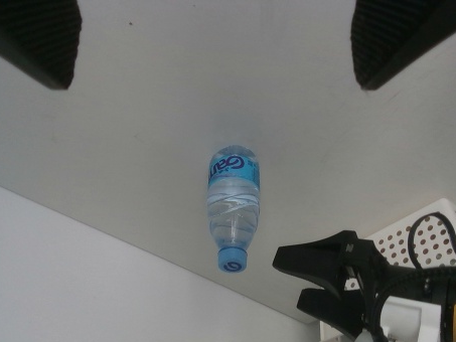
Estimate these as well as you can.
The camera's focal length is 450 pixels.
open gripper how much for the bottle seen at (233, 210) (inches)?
Around 2.4 inches, I'd say.
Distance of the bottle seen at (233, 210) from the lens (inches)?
I'd estimate 20.2 inches.
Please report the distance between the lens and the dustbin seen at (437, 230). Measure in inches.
24.4 inches.
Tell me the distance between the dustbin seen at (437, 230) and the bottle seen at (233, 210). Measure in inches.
They're about 11.7 inches apart.
